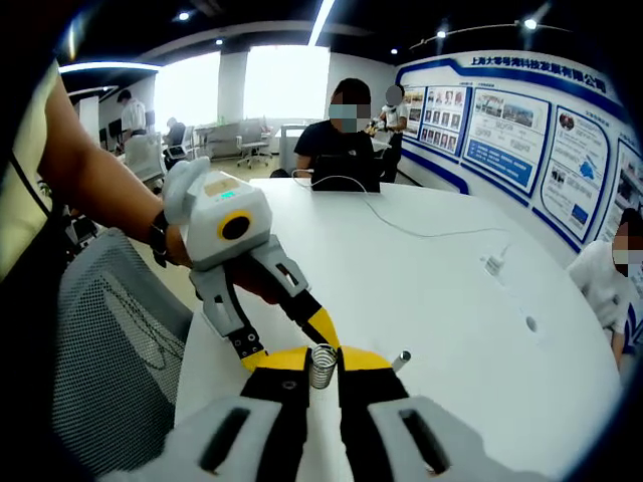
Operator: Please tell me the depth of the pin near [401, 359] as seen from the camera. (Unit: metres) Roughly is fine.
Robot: It's 0.17 m away.
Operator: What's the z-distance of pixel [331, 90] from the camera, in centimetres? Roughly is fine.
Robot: About 352 cm.
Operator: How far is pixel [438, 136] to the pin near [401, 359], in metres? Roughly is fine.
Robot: About 3.51 m, straight-line.
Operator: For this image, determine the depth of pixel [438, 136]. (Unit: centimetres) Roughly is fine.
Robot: About 263 cm.
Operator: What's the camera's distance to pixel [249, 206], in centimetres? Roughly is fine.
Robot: 14 cm from the camera.
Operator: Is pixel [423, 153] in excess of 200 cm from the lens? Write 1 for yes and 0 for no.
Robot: 1
